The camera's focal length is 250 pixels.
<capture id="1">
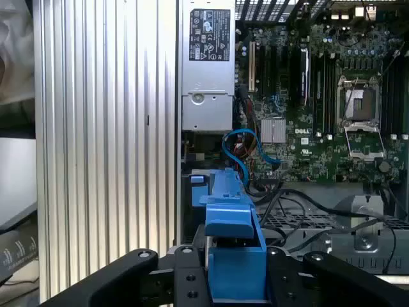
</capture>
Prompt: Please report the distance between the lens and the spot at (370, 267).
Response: ~38.7 cm

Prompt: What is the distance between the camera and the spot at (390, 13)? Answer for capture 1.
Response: ~45.1 cm

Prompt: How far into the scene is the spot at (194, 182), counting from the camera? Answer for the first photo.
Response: ~32.5 cm

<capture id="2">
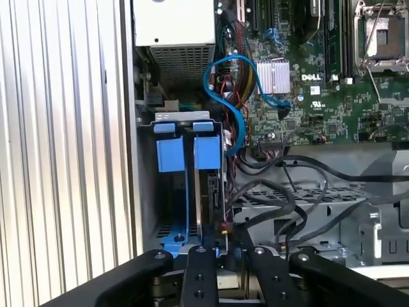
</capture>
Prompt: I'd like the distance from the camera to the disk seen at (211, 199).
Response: ~21.2 cm

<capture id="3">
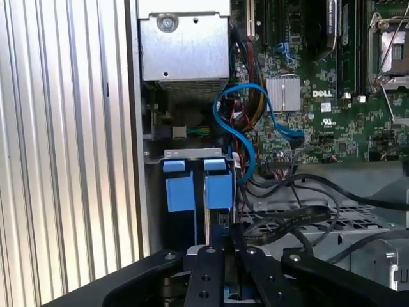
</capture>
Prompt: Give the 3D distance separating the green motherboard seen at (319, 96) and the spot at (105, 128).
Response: ~29.1 cm

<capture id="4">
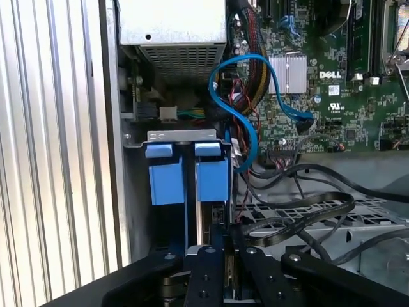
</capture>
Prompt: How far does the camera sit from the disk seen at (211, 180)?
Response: ~16.5 cm

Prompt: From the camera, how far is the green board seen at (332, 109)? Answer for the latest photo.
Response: ~30.2 cm

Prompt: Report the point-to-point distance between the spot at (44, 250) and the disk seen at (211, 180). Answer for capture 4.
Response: ~28.1 cm

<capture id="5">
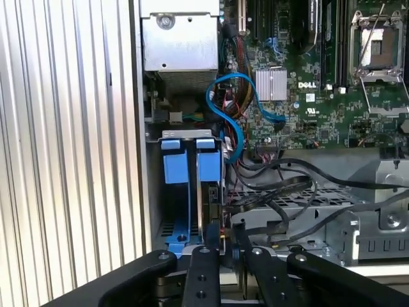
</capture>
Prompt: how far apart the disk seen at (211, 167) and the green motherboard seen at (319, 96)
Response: ~23.3 cm

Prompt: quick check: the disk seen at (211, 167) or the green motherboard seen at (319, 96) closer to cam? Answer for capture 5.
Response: the disk

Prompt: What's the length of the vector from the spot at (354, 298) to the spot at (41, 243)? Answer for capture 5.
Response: ~43.6 cm

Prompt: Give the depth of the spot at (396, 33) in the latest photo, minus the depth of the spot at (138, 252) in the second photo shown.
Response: 16.4 cm

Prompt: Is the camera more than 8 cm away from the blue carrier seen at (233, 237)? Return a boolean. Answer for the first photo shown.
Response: true

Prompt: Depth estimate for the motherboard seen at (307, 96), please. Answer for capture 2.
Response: ~34.6 cm

